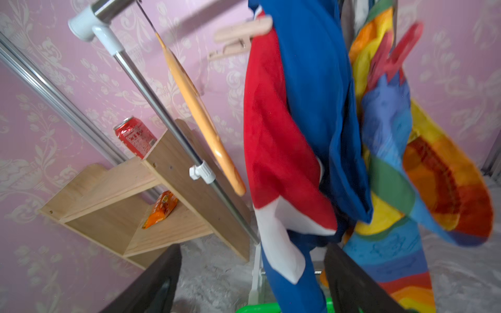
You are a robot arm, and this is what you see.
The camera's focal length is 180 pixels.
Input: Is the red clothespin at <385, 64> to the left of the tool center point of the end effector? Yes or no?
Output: no
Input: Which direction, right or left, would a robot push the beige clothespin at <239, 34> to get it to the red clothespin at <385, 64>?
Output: right
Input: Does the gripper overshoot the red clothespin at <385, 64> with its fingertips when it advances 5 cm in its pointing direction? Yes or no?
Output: no
